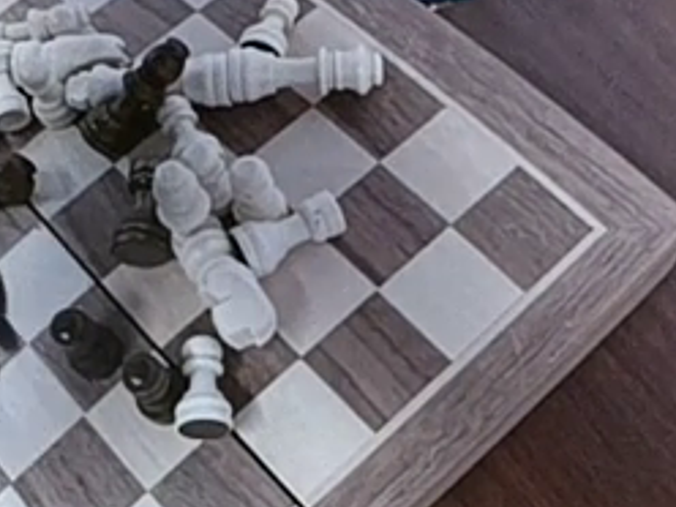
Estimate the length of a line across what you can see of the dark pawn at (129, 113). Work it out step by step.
Physical size ≈ 4.0 cm
Edge pixels: (96, 147), (187, 56)
Size in the image = √((187 - 96)² + (147 - 56)²) = 129 px
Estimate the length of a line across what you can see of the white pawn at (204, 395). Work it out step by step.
Physical size ≈ 2.9 cm
Edge pixels: (204, 336), (204, 440)
Size in the image = 440 - 336 = 104 px
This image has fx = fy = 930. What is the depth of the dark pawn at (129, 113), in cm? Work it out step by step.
Depth = focal length · physical size / size in the image = 930 · 4.0 / 129 = 28.8 cm
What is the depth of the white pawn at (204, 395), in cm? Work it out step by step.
Depth = focal length · physical size / size in the image = 930 · 2.9 / 104 = 25.9 cm
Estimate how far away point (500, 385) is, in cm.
25.2
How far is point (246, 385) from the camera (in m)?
0.260
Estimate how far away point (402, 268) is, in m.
0.267
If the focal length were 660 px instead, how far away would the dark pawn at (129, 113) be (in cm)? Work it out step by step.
Depth = focal length · physical size / size in the image = 660 · 4.0 / 129 = 20.5 cm
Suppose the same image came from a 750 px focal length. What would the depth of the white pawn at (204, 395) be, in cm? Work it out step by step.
Depth = focal length · physical size / size in the image = 750 · 2.9 / 104 = 20.9 cm
